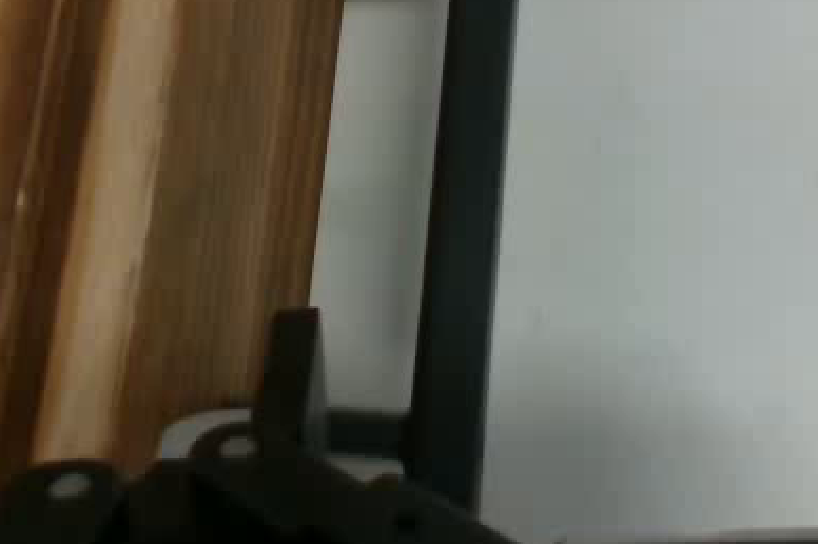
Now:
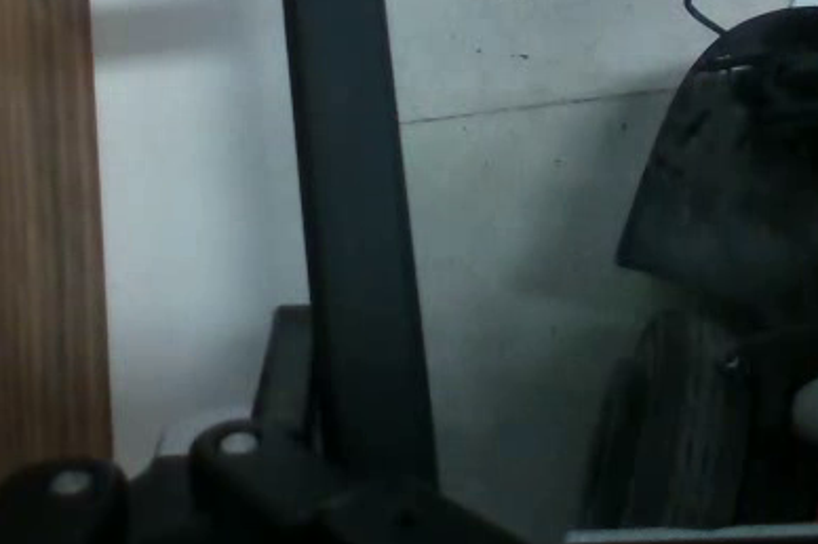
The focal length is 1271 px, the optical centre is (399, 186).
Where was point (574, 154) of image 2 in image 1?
out of view
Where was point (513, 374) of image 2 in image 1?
out of view
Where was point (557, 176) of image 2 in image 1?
out of view
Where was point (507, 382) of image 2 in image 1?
out of view
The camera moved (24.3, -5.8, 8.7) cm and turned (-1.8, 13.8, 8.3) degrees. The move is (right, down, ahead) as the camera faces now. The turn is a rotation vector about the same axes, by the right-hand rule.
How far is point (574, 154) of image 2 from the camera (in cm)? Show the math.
Match in image 1: out of view, so can't triangulate
Depth by eye ≈ 87.4 cm
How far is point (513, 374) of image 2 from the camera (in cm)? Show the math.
Match in image 1: out of view, so can't triangulate
Depth by eye ≈ 83.6 cm
